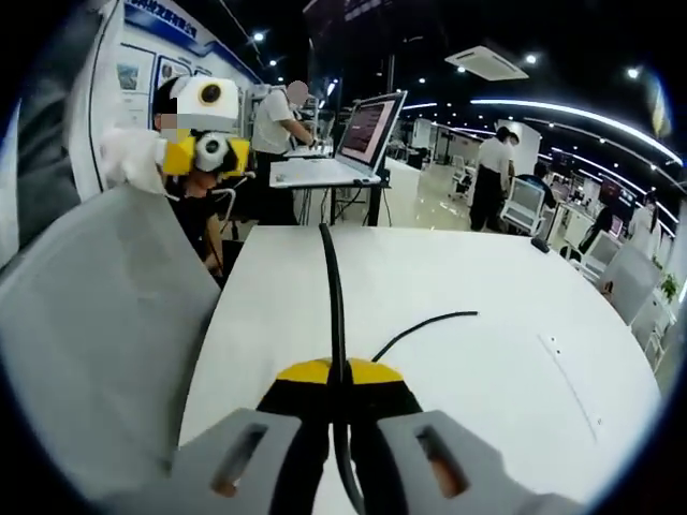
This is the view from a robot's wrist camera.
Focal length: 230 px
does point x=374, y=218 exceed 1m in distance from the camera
no
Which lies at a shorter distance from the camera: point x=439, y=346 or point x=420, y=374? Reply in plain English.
Point x=420, y=374 is nearer the lens.
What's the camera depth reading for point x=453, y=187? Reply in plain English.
I'd say 4.31m.
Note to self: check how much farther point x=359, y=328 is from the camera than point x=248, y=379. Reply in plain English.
Something like 0.09m.
